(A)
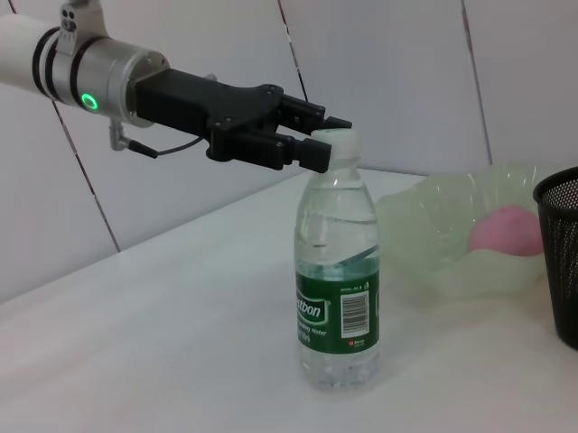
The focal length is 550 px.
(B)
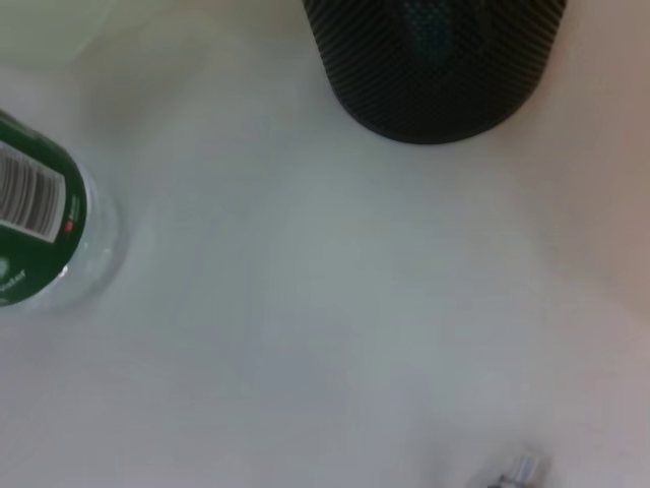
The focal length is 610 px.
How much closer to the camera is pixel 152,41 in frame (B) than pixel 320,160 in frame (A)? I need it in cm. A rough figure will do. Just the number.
10

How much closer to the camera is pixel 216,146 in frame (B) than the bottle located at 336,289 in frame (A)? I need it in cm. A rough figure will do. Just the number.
14

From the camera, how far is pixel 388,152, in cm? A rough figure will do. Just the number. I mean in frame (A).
84

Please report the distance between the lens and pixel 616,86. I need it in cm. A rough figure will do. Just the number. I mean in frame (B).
21

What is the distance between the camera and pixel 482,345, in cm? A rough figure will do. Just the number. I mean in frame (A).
40

